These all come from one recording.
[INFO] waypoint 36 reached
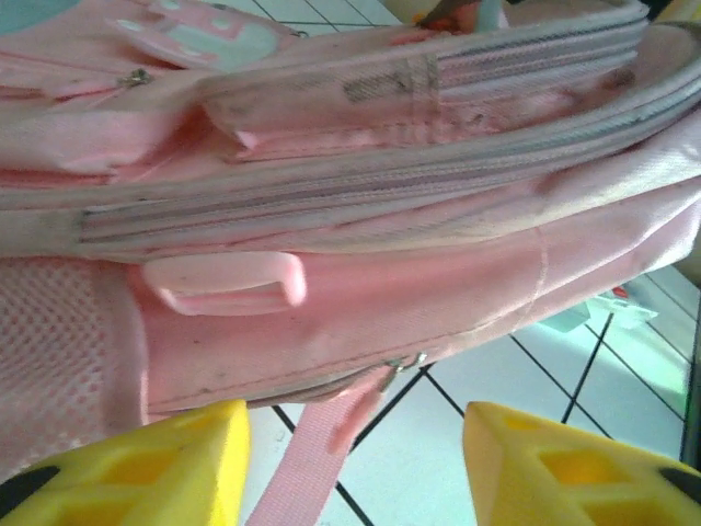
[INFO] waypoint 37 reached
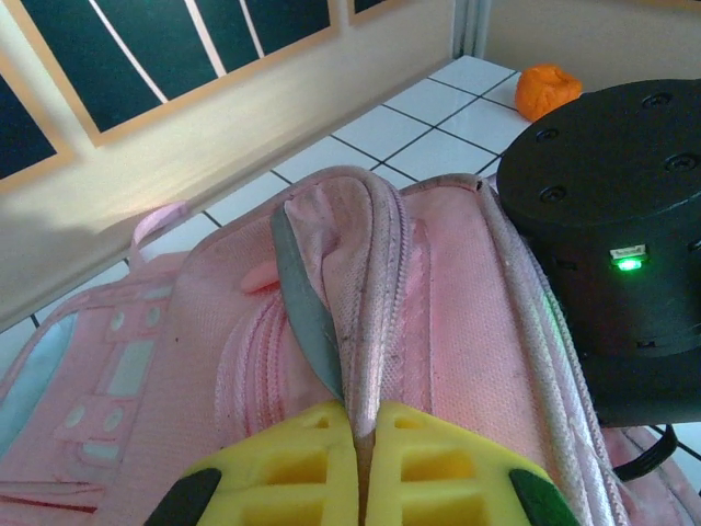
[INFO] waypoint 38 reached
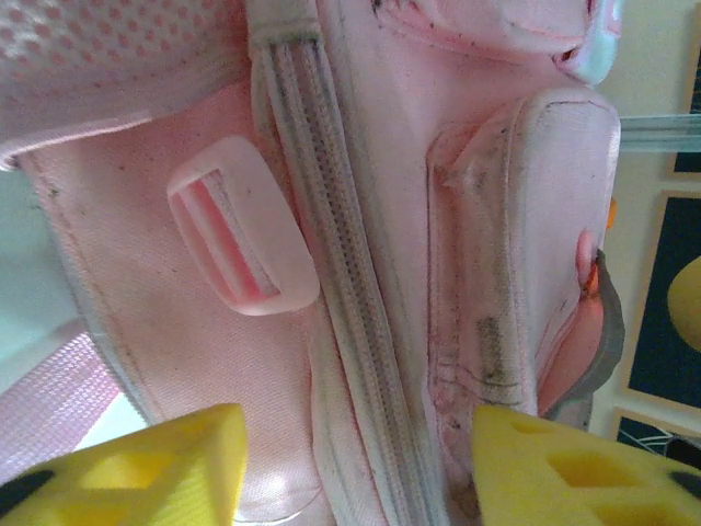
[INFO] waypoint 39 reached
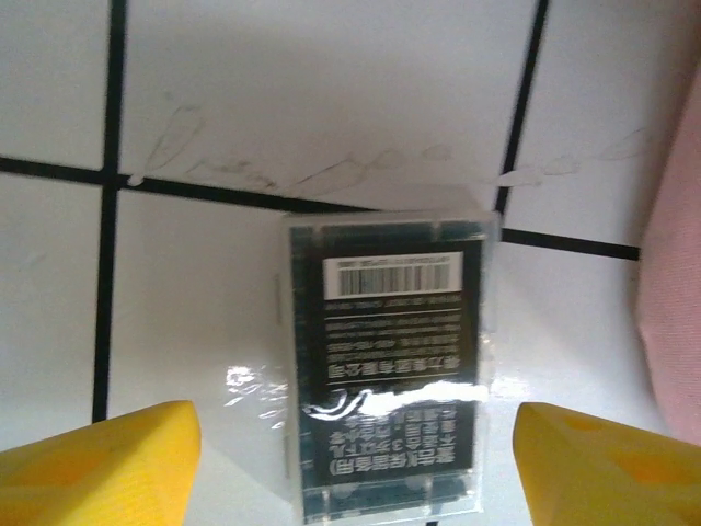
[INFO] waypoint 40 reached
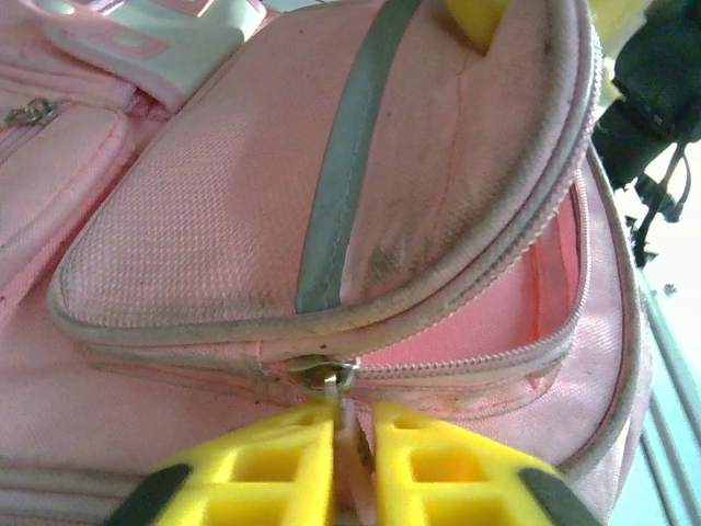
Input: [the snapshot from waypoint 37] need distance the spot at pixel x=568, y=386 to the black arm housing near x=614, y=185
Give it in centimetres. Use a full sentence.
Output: Measured point to point, the spot at pixel x=568, y=386 and the black arm housing near x=614, y=185 are 4.8 cm apart.
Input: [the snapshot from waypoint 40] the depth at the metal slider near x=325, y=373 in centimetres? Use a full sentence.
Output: The z-distance from the camera to the metal slider near x=325, y=373 is 8.5 cm.
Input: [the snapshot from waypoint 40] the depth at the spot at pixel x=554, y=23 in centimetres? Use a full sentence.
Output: Along the camera's viewing axis, the spot at pixel x=554, y=23 is 7.9 cm out.
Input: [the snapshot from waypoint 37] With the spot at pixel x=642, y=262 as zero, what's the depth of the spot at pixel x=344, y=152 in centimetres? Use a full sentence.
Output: The offset in depth of the spot at pixel x=344, y=152 relative to the spot at pixel x=642, y=262 is 45.7 cm.
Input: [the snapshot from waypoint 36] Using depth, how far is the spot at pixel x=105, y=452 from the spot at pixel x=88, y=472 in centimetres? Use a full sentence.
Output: The actual distance between the spot at pixel x=105, y=452 and the spot at pixel x=88, y=472 is close to 0.5 cm.
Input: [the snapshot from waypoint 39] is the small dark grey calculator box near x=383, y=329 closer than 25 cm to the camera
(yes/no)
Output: Yes.
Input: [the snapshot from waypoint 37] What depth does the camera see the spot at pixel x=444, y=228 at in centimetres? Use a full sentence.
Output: The distance between the lens and the spot at pixel x=444, y=228 is 12.3 cm.
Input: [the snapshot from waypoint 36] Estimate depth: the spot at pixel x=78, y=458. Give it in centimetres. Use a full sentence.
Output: The range from the camera to the spot at pixel x=78, y=458 is 6.7 cm.
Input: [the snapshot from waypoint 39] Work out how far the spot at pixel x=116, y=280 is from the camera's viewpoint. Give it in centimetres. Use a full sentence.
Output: The spot at pixel x=116, y=280 appears at a camera distance of 10.8 cm.
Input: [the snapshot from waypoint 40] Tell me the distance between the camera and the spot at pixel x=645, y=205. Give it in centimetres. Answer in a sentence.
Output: The distance between the camera and the spot at pixel x=645, y=205 comes out to 40.4 cm.
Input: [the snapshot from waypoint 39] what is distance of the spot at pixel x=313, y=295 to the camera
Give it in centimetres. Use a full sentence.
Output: The camera depth at the spot at pixel x=313, y=295 is 10.5 cm.
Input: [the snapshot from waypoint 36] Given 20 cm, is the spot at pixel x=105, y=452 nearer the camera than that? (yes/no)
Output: Yes.
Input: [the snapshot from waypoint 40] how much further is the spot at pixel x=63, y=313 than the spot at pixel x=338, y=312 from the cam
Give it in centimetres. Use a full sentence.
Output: The difference in camera distance, the spot at pixel x=63, y=313 minus the spot at pixel x=338, y=312, is 2.4 cm.
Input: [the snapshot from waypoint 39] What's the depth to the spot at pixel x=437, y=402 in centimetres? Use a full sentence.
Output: Along the camera's viewing axis, the spot at pixel x=437, y=402 is 11.7 cm out.
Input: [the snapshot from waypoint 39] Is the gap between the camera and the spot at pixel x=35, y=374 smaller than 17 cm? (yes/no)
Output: Yes.
